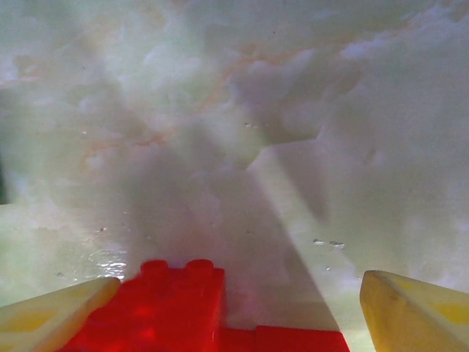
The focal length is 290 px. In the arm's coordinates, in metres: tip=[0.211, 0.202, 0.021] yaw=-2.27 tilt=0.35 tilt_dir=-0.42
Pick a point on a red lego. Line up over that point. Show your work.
Red lego: pixel (166, 309)
Spot straight below the gripper: (244, 272)
Gap right in the picture ~ -0.019 m
Gap up in the picture ~ 0.002 m
Picture right, in the arm's axes = (cos(yaw), sin(yaw)) = (cos(-2.27), sin(-2.27)) = (-0.644, -0.765)
Picture up, in the arm's axes = (-sin(yaw), cos(yaw)) = (0.765, -0.644)
Move = gap right * picture right + gap up * picture up = -0.019 * (-0.644, -0.765) + 0.002 * (0.765, -0.644) = (0.014, 0.013) m
New position = tip + move = (0.211, 0.202) + (0.014, 0.013) = (0.225, 0.215) m
Length of the move = sqrt(0.014**2 + 0.013**2) = 0.019 m
Lined up to begin with (within 0.02 m)? 0.019 < 0.02, so yes
